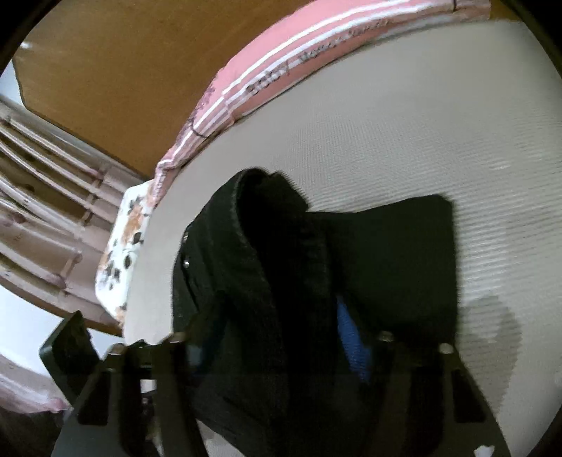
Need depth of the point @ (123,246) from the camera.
about 69 centimetres
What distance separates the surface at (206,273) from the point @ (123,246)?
about 80 centimetres
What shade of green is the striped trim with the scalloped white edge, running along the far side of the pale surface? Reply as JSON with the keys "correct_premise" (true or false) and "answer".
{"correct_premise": false, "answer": "The striped trim is not green; it is pink and white."}
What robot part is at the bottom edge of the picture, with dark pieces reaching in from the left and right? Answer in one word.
Gripper
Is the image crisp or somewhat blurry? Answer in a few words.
Somewhat blurry
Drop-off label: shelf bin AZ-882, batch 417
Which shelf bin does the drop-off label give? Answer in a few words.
Shelf bin AZ-882
